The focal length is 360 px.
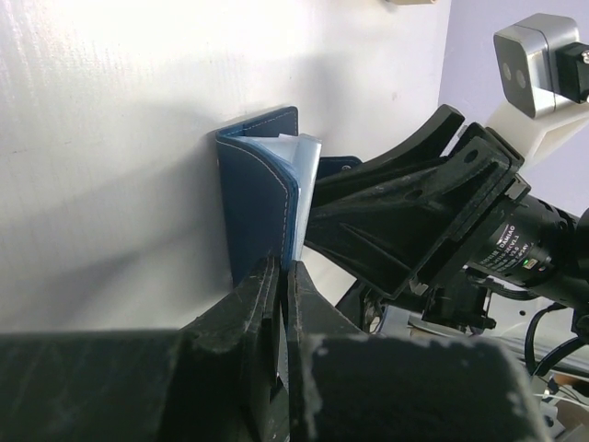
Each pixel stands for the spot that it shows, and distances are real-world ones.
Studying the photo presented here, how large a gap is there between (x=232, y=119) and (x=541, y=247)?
190mm

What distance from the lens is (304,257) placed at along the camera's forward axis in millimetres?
301

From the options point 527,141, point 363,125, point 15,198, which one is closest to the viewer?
point 15,198

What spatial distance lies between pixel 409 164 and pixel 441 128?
2.9 centimetres

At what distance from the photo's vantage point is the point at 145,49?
0.460ft

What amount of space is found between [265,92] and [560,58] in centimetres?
14.9

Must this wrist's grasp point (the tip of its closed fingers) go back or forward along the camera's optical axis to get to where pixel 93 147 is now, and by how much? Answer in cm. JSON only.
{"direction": "back", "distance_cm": 1.9}

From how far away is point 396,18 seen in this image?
1.236 ft

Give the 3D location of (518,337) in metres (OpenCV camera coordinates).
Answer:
(0.266, 0.135, 0.425)

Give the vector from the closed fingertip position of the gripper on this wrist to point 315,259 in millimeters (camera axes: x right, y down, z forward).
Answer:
(21, 15, 173)

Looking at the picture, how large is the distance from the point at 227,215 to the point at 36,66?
0.344 feet

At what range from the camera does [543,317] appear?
1.380 ft

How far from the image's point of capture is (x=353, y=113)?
13.03 inches

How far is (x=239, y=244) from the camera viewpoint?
19.6 cm

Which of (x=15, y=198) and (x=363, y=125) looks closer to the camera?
(x=15, y=198)

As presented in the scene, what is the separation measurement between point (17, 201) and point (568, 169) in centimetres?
78.9

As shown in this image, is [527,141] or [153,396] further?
[527,141]

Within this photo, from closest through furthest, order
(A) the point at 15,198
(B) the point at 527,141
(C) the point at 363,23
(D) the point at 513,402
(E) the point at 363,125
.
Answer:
1. (D) the point at 513,402
2. (A) the point at 15,198
3. (B) the point at 527,141
4. (C) the point at 363,23
5. (E) the point at 363,125

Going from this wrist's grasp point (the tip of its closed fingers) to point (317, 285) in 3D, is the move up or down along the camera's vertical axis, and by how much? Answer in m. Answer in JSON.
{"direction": "down", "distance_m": 0.042}

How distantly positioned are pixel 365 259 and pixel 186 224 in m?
0.108

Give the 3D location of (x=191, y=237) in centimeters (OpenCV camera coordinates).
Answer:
(-5.3, 0.7, 18.3)

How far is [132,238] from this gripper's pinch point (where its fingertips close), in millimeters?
66

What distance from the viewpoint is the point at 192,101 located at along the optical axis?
166 mm

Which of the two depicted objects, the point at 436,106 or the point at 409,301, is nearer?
the point at 409,301

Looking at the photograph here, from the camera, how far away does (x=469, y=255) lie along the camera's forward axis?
0.200 meters

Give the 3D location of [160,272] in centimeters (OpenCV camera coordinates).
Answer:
(-6.4, 2.3, 17.0)

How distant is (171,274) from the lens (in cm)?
17.6
